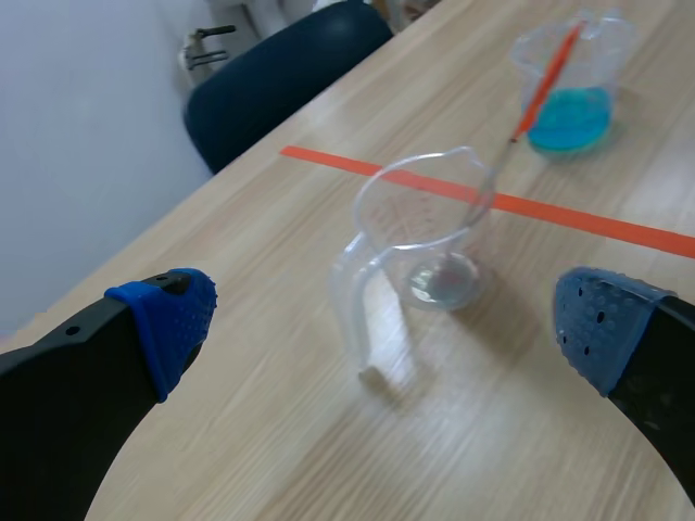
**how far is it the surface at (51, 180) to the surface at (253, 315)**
Approx. 112.5 cm.

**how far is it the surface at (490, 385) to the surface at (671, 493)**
Approx. 10.0 cm.

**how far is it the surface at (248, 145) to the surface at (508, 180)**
Approx. 44.4 cm.

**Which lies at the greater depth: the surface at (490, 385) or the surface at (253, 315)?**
The surface at (253, 315).

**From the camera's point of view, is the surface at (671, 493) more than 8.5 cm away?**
Yes.

